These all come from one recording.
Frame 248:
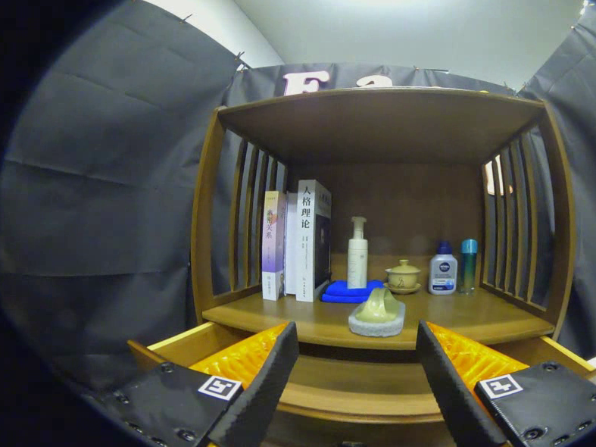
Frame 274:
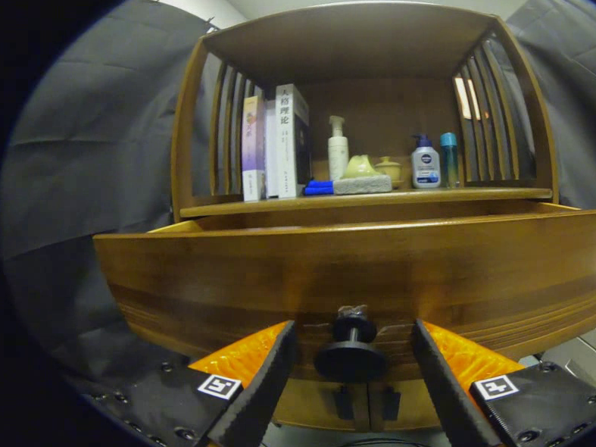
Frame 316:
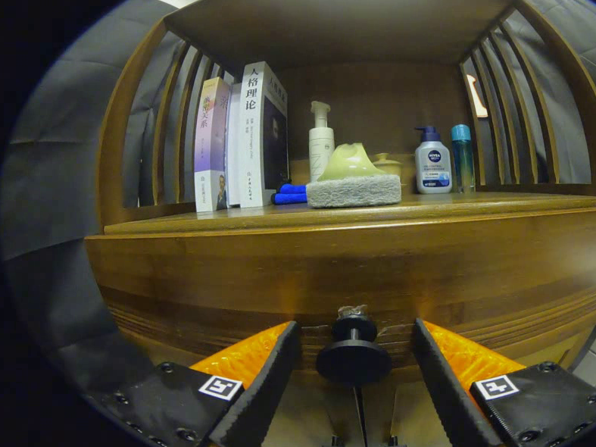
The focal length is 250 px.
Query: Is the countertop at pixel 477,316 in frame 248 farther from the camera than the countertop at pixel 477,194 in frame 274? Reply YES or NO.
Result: YES
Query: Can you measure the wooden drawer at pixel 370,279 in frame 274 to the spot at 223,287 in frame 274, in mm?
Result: 96 mm
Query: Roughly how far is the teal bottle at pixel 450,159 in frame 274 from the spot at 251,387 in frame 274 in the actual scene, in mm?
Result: 551 mm
